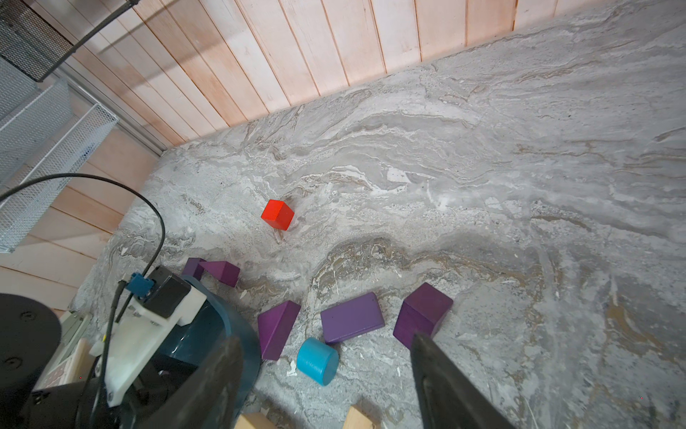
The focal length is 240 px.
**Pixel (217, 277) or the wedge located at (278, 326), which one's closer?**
the wedge located at (278, 326)

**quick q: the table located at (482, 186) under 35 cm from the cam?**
yes

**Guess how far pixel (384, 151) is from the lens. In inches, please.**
around 13.6 in

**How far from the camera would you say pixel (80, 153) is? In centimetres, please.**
around 56.4 cm

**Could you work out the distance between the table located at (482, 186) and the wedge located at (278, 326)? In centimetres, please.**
around 26.1 cm

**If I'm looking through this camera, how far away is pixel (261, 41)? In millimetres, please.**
around 469 mm

